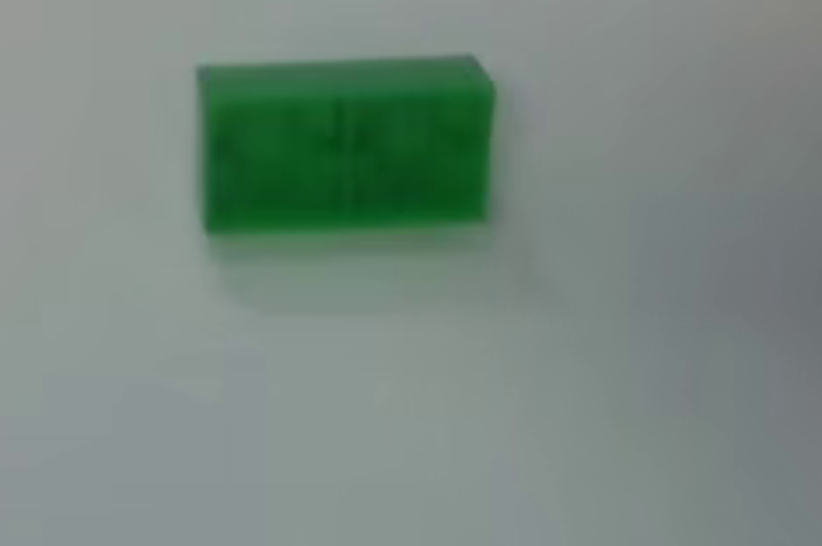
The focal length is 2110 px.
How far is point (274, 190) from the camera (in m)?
0.228
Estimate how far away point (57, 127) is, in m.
0.234
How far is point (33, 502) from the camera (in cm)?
21.8
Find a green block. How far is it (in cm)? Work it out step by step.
Pixel: (362, 145)
Opposite edges: (205, 151), (491, 139)
Size in the image = √((491 − 205)² + (151 − 139)²) = 286 px
Real size ≈ 3.1 cm
Depth = focal length × real size / size in the image = 2110 × 3.1 / 286 = 22.9 cm
